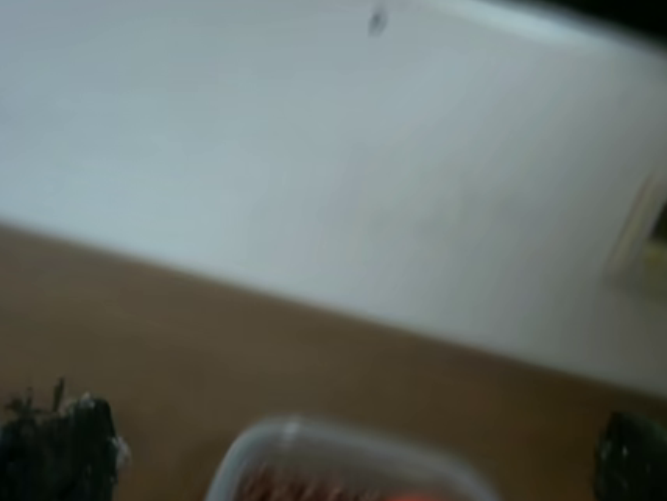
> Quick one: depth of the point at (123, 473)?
Somewhere near 342 mm.
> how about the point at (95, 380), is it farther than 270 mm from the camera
Yes.
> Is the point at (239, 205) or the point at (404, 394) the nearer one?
Closer: the point at (404, 394)
